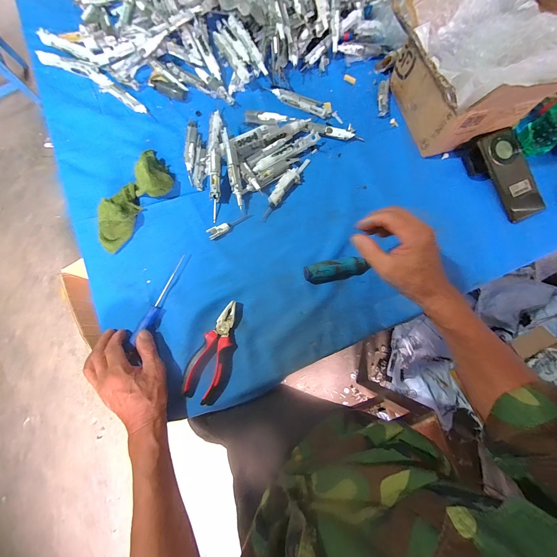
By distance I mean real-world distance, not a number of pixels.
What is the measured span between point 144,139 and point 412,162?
0.532m

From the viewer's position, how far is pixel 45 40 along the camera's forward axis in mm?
539

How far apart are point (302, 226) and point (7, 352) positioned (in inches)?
51.42

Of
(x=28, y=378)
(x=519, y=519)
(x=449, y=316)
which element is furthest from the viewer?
(x=28, y=378)

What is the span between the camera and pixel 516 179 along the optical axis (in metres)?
0.452

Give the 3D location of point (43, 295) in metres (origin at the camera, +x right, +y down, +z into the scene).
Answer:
(-1.002, 0.071, 1.071)

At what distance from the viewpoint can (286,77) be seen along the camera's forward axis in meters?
0.530

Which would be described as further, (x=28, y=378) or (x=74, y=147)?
(x=28, y=378)

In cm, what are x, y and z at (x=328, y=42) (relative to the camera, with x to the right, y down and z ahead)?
(10.2, -47.7, 50.8)

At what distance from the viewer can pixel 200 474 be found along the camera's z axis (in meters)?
0.996

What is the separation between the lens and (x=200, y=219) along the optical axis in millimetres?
460

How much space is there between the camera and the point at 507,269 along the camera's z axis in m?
0.449

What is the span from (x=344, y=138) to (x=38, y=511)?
150.5cm

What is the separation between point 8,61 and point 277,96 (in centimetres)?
155.5

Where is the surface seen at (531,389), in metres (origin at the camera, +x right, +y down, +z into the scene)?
(0.290, 0.127, 0.288)

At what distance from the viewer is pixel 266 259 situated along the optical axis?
43.7 cm

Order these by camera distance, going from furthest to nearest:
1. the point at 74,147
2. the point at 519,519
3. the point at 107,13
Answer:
1. the point at 107,13
2. the point at 74,147
3. the point at 519,519

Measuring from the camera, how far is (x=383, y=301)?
1.382 feet

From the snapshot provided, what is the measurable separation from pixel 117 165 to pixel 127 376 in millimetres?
397

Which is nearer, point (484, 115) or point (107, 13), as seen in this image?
point (484, 115)

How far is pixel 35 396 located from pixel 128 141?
1.096 m

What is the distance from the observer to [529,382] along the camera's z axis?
0.293 meters

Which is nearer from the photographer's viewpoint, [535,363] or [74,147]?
[74,147]
